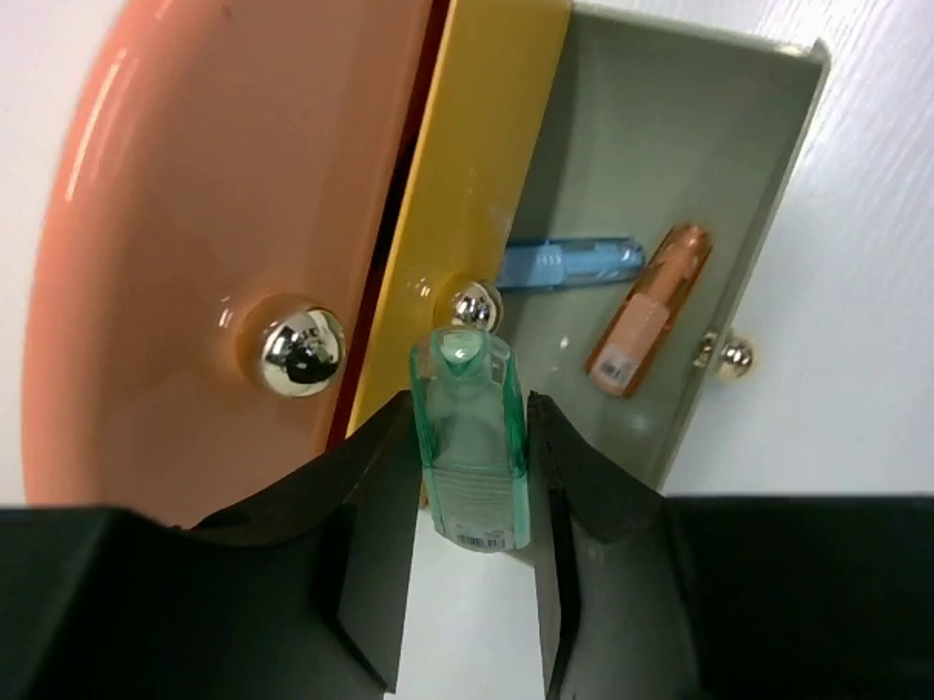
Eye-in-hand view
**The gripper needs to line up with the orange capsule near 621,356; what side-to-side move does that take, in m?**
0.064m to the right

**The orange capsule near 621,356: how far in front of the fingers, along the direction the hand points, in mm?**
Around 88mm

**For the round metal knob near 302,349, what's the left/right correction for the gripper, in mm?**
35mm to the left

